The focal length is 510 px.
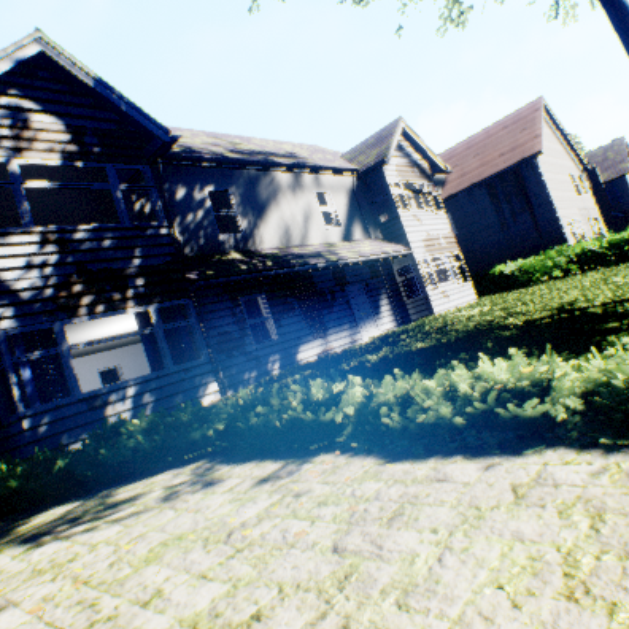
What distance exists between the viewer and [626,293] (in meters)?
11.7

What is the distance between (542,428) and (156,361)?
31.0ft

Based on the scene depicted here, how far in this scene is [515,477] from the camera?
3.80 m

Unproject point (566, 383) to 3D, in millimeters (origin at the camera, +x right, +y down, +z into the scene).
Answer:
(2280, 614, 4528)

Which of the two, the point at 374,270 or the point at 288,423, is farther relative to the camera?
the point at 374,270

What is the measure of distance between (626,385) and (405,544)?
221 centimetres

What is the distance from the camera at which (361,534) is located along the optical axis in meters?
3.58

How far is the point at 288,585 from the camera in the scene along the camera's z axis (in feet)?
10.5

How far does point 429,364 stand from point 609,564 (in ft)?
18.8

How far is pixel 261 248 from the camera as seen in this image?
1627cm

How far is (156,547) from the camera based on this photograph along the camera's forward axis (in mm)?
4410

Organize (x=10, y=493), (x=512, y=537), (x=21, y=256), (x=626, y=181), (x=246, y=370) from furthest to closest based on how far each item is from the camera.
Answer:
(x=626, y=181), (x=246, y=370), (x=21, y=256), (x=10, y=493), (x=512, y=537)

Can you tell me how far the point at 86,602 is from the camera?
3735mm

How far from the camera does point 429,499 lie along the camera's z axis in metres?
3.83

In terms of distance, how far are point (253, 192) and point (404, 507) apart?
46.8 feet

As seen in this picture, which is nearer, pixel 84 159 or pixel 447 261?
pixel 84 159

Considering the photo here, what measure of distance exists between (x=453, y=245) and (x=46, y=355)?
59.4 feet

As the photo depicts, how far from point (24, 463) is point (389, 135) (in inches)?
704

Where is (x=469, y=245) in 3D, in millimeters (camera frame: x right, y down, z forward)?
(10083, -4535, 32321)

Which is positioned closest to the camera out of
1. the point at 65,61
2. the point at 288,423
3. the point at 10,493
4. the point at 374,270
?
the point at 288,423

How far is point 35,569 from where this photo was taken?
4.68 m

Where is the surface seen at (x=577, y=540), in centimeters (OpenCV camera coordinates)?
(144, 123, 278)

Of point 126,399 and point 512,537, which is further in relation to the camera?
point 126,399
